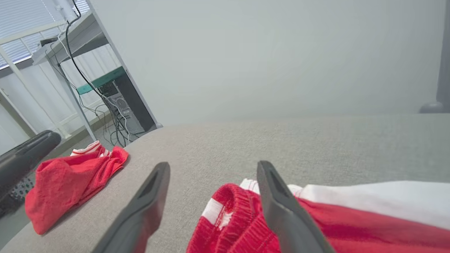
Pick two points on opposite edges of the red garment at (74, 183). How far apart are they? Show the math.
Actual span ~ 8.5 cm
Endpoints: (55, 158), (87, 200)
Span in the image = sqrt((87 - 55)**2 + (200 - 158)**2) = 53 px
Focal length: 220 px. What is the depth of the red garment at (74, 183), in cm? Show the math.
Distance = focal length * actual span / span in the image = 220 * 8.5 / 53 = 35.3 cm
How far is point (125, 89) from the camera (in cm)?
146.0
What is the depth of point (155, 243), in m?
0.222
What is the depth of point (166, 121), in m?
0.992
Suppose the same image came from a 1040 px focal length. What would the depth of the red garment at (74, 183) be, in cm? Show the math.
Distance = focal length * actual span / span in the image = 1040 * 8.5 / 53 = 166.8 cm
